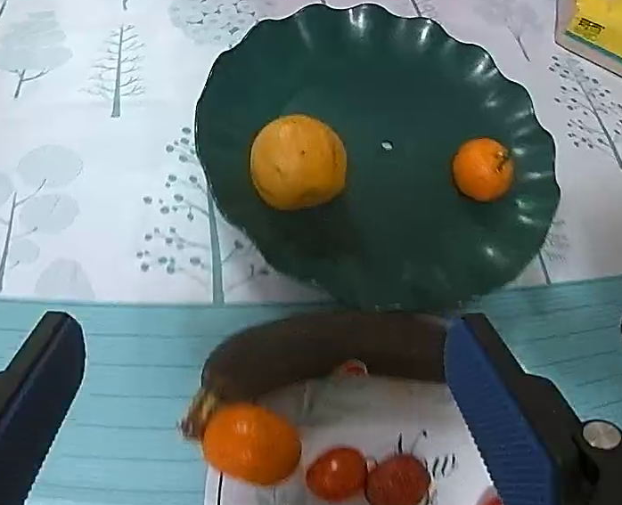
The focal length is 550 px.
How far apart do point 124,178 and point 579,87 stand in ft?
1.261

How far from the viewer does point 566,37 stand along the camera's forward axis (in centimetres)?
44.2

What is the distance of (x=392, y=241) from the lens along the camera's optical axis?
32.5 centimetres

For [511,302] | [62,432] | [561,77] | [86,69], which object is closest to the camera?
[62,432]

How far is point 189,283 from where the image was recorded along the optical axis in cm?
30.0

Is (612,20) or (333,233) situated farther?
(612,20)

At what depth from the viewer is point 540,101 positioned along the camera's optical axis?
41.1 centimetres

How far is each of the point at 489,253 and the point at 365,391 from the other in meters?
0.113

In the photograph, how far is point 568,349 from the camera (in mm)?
316

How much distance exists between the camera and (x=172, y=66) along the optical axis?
37.0 cm

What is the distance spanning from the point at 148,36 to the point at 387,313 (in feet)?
0.896

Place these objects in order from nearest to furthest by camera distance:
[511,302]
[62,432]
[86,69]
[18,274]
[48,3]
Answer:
[62,432], [18,274], [511,302], [86,69], [48,3]

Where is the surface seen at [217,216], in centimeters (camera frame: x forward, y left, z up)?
(32.1, 5.5, 2.1)

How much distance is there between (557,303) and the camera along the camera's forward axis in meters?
0.330

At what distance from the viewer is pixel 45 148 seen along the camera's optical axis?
32.3cm

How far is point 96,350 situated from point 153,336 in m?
0.032

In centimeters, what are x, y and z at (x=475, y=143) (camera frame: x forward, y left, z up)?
(33.3, -10.5, 6.6)

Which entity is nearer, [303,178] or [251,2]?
[303,178]

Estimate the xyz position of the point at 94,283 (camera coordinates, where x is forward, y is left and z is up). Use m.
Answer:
(0.290, 0.120, -0.020)

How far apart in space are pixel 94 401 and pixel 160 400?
3.5cm

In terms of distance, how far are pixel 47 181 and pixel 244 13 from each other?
0.686 ft

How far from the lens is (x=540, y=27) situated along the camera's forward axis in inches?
18.14

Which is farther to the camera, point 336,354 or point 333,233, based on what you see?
point 333,233
